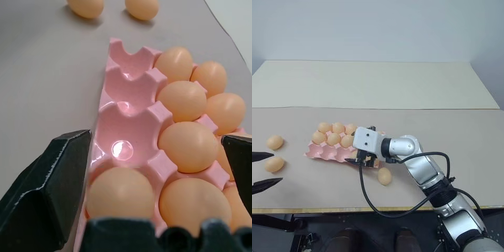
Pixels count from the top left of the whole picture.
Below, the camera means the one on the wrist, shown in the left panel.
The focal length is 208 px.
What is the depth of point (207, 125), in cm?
17.5
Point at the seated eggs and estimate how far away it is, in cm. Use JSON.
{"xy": [119, 191], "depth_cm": 10.8}
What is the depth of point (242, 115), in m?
0.19
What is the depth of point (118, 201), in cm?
10.5
